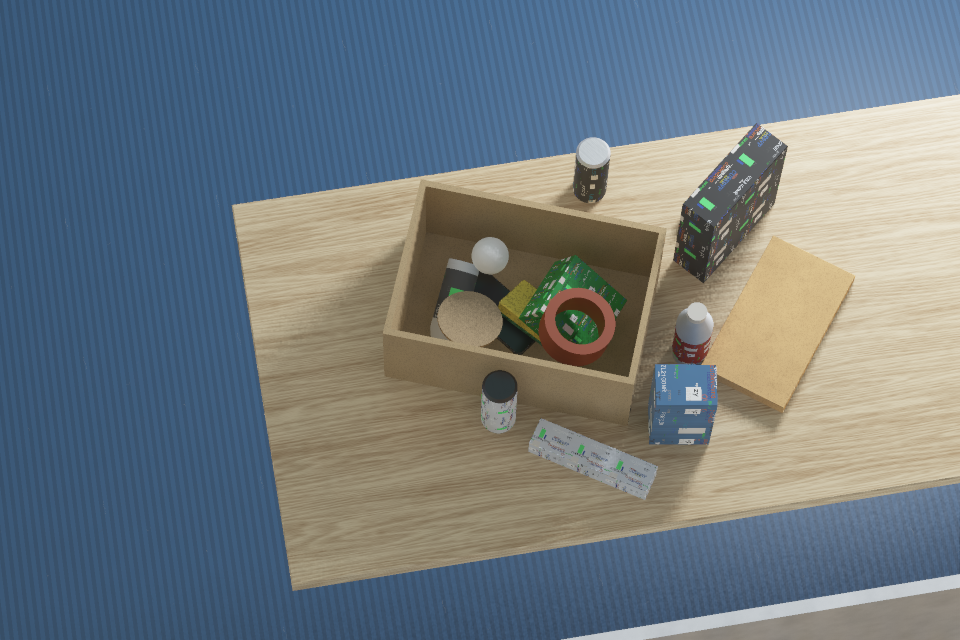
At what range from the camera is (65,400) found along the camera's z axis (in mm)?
5551

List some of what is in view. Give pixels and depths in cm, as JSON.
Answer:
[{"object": "bottle", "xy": [692, 335], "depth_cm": 467.8}, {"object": "can", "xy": [499, 401], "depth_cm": 461.7}]

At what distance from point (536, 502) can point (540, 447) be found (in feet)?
0.274

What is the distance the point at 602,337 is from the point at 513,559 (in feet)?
3.020

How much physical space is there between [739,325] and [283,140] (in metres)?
1.280

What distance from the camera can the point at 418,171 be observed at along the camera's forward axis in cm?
573.7

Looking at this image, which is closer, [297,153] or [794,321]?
[794,321]

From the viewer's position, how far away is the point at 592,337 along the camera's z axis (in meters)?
4.708

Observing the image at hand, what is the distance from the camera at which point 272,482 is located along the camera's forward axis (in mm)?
5495

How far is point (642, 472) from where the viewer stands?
4.676m

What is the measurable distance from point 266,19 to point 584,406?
145.5 cm

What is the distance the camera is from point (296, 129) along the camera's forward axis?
5.768 metres

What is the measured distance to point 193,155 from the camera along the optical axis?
574.4 cm

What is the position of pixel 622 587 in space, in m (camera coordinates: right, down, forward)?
(0.249, 0.467, 5.427)

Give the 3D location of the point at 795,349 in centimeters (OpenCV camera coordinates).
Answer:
(48.4, 4.5, 477.5)

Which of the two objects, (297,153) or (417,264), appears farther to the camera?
(297,153)

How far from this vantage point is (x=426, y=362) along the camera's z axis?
4684 millimetres

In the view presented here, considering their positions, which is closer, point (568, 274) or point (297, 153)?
point (568, 274)
